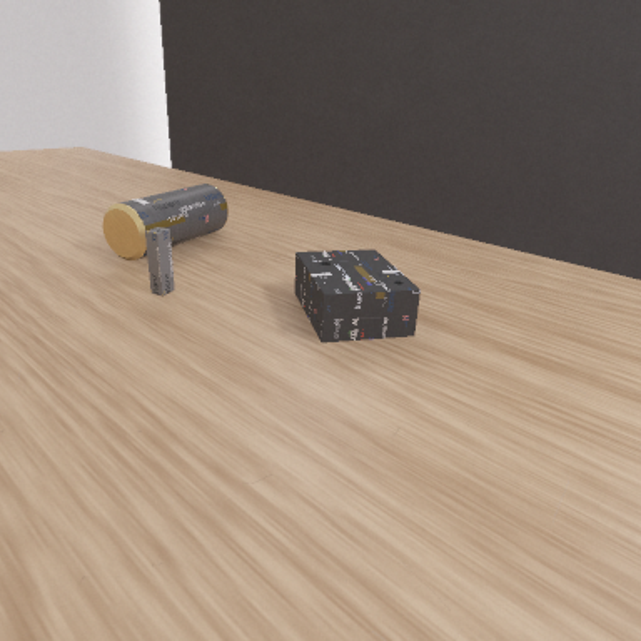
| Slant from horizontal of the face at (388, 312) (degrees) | 90 degrees |
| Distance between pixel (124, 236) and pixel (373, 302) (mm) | 256mm |
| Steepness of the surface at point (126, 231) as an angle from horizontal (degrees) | 90 degrees |
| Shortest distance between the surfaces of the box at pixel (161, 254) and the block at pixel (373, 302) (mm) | 97mm |
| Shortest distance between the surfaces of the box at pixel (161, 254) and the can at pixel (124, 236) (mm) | 62mm |
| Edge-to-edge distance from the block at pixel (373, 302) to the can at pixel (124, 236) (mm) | 146mm |
